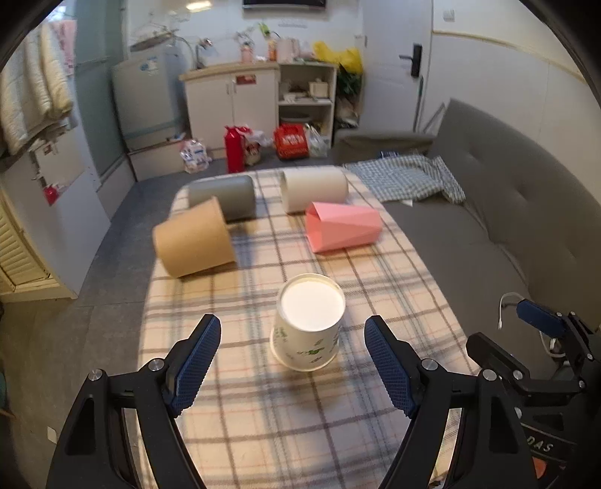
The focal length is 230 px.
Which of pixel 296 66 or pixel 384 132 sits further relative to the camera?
pixel 296 66

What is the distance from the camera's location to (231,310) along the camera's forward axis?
258 mm

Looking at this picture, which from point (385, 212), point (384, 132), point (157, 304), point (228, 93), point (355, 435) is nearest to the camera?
point (355, 435)

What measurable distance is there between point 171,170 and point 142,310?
1321 millimetres

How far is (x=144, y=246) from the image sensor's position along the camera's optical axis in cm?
106.7

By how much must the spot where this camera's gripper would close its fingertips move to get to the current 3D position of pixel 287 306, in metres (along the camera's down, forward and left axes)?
(0.003, 0.043, 0.003)

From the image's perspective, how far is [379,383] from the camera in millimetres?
199

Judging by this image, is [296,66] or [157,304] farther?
[296,66]

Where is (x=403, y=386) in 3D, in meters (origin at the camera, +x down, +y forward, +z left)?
(0.046, 0.067, -0.040)

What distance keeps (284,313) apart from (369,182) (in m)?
0.809

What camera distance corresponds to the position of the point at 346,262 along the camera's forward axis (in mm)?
312

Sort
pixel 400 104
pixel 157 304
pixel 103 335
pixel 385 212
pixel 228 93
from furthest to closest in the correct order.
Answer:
pixel 228 93, pixel 400 104, pixel 103 335, pixel 385 212, pixel 157 304

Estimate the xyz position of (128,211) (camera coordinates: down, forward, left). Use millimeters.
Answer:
(-317, 1305, 1143)

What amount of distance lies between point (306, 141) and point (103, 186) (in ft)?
5.132

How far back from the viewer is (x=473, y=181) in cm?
73.1

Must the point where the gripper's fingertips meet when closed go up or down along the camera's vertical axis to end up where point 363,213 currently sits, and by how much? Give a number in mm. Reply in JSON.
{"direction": "up", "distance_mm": 94}

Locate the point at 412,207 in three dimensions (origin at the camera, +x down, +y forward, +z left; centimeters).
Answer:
(-18.8, 76.7, -45.2)

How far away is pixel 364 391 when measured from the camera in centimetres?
19.5

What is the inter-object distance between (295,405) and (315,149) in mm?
1822

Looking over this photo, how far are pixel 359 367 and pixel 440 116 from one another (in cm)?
137.8

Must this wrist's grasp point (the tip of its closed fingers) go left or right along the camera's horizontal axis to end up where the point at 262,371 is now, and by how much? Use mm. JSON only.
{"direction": "left", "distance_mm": 29}

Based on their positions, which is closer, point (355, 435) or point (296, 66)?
point (355, 435)

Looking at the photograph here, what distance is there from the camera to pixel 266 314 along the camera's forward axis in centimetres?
25.7

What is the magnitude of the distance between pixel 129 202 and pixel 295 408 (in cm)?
179.0

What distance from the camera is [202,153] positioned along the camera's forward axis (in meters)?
1.593

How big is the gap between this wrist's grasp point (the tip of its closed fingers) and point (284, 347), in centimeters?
7.6

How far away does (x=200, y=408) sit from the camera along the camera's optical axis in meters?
0.178
